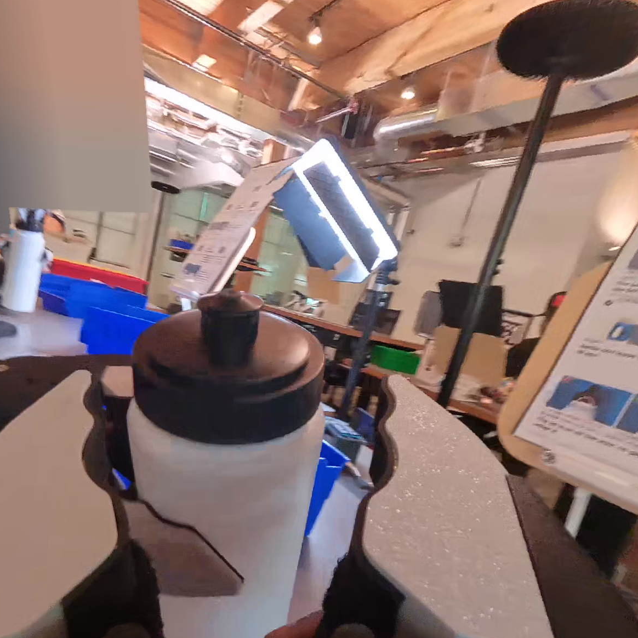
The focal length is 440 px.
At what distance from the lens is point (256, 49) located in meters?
4.310

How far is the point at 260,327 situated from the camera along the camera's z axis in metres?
0.156

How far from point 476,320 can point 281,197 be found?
91.1 centimetres

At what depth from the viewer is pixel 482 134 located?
4850mm

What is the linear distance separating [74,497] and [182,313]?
96mm

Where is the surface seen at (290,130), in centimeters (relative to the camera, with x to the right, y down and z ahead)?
(-41.6, -203.7, 546.8)

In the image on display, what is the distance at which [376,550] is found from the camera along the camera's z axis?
0.070 meters

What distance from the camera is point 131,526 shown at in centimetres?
12.8

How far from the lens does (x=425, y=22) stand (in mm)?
4348

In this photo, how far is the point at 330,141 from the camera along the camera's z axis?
3.037 feet

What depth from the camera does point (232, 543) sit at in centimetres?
13.7

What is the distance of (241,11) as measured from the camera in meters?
4.259

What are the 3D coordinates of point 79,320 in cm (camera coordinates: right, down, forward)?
(-70.0, 0.7, 119.1)

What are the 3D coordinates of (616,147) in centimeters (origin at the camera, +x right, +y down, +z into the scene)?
(250.4, -140.1, 480.0)
